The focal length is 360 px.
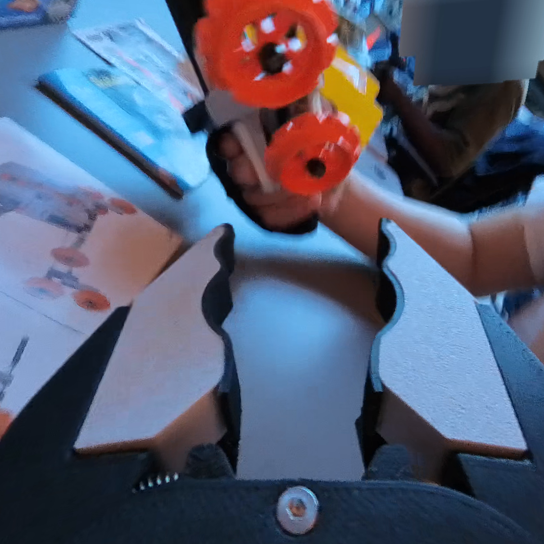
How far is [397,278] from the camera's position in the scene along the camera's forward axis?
0.320 feet

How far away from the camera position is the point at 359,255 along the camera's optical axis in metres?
0.42

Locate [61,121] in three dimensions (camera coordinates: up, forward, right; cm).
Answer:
(10.4, 26.1, -14.1)

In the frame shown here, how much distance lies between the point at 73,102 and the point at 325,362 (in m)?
0.26

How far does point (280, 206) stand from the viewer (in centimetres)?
25.1

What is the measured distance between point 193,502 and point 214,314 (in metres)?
0.05

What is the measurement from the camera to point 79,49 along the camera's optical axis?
32.4cm

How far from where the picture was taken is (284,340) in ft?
0.86

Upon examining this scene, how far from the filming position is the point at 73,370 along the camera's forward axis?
81 millimetres

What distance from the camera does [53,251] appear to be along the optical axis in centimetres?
20.0

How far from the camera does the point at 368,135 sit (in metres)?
0.52

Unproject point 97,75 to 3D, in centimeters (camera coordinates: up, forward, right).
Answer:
(16.2, 30.8, -13.9)

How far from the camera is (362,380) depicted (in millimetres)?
288

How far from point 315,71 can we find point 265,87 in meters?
0.02

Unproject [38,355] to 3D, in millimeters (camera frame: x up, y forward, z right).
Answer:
(-35, 166, -96)
